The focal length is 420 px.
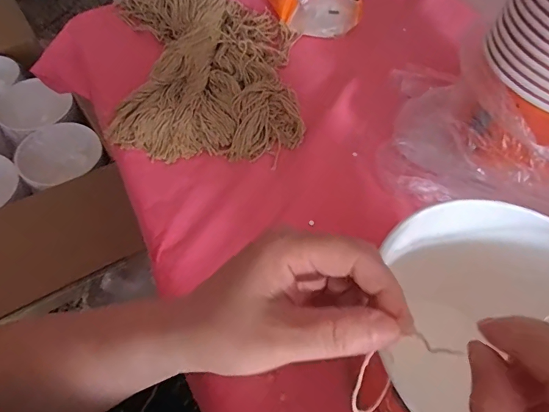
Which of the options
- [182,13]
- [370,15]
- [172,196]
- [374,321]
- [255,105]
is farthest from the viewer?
[370,15]

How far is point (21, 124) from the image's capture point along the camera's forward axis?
89.8cm

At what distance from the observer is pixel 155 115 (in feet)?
1.508

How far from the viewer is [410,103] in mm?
484

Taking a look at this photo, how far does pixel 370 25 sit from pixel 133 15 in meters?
0.347

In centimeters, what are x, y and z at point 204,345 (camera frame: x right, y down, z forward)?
(-3.4, 6.7, 20.2)

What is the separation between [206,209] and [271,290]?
0.235 m

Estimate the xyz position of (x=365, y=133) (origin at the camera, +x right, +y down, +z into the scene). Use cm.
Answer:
(10.5, -8.4, 48.6)

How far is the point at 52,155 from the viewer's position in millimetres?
867

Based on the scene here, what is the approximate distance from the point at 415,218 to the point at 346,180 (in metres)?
0.184

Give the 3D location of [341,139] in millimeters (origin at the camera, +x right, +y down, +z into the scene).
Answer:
(77, -77, 481)

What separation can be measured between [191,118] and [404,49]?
1.056 ft

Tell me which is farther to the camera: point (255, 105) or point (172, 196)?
point (255, 105)

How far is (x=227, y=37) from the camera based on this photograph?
517 millimetres

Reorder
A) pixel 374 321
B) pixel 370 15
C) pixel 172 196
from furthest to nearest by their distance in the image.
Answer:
pixel 370 15
pixel 172 196
pixel 374 321

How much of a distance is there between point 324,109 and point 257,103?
0.088 m

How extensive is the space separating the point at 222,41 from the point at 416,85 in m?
0.249

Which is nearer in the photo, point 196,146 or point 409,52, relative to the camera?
point 196,146

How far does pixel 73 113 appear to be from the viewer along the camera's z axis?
2.953ft

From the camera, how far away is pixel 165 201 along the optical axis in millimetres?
413

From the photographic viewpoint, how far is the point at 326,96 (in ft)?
1.695

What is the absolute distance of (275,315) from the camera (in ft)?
0.623

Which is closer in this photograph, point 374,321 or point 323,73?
point 374,321
